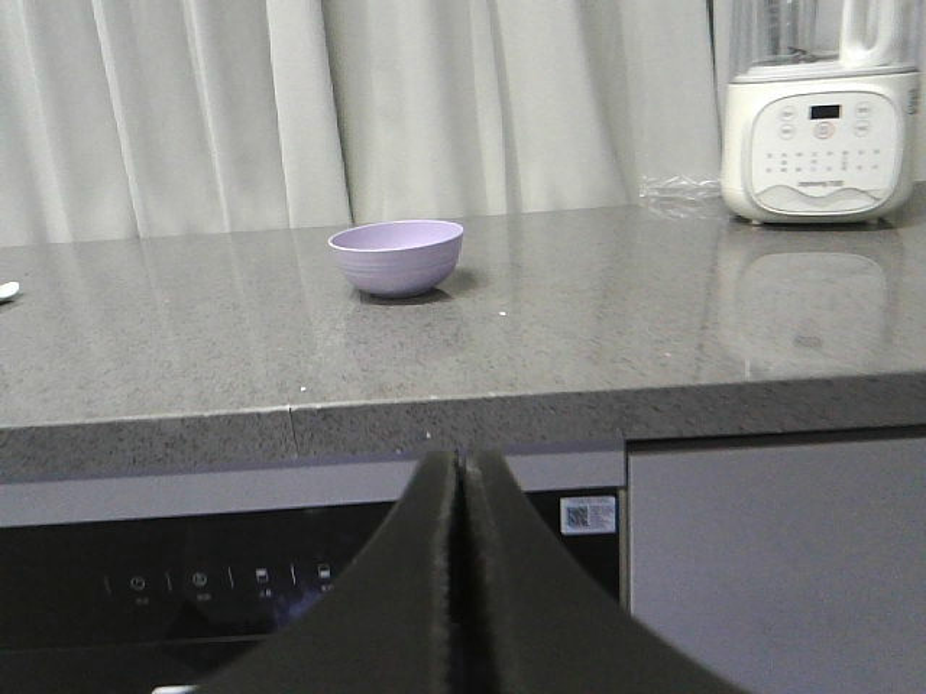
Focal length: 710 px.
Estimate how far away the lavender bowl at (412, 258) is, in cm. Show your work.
Physical span: about 11.5 cm
Endpoints: (336, 258), (457, 258)
Apparent span = 457 - 336 = 121 px
Distance from the camera = focal length * physical span / apparent span = 710 * 11.5 / 121 = 67.5 cm
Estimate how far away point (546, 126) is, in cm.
105.8
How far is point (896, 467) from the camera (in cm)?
49.3
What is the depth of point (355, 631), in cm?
6.7
